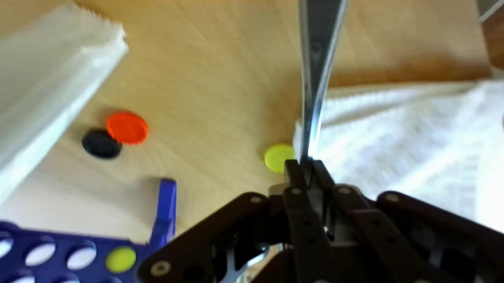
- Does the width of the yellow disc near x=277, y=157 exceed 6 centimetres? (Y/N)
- N
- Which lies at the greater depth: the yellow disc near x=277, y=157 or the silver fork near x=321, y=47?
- The yellow disc
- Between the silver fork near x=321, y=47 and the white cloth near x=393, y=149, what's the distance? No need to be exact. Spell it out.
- Thirteen centimetres
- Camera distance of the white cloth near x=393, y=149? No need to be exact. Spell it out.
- Twenty-two centimetres
